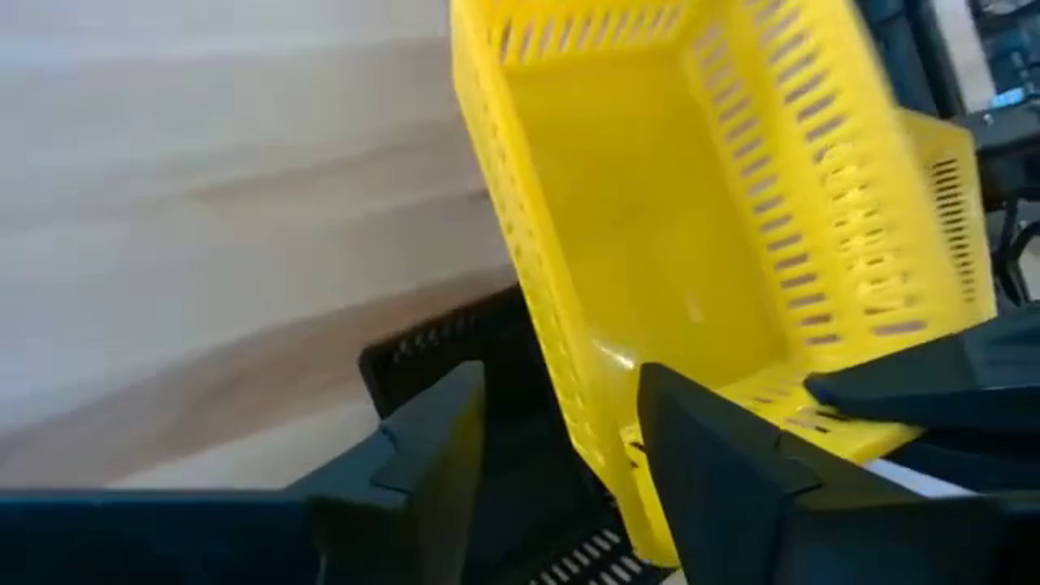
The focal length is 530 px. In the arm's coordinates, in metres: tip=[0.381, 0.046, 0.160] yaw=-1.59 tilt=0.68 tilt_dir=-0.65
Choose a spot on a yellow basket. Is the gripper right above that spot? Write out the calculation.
Yellow basket: at (709, 186)
Going straight down, the gripper lands at: (399, 392)
Offset right in the image: about 0.121 m
Offset up in the image: about 0.094 m
Image right, in the arm's axes = (cos(yaw), sin(yaw)) = (cos(-1.59), sin(-1.59)) = (-0.019, -1.000)
Image up, in the arm's axes = (-sin(yaw), cos(yaw)) = (1.000, -0.019)
Move = offset right * image right + offset up * image up = 0.121 * (-0.019, -1.000) + 0.094 * (1.000, -0.019) = (0.092, -0.123) m
Goal = tip + move = (0.381, 0.046) + (0.092, -0.123) = (0.473, -0.077) m
Length of the move = sqrt(0.092^2 + (-0.123)^2) = 0.154 m
Lined up (within 0.02 m)? 0.154 >= 0.02, so no
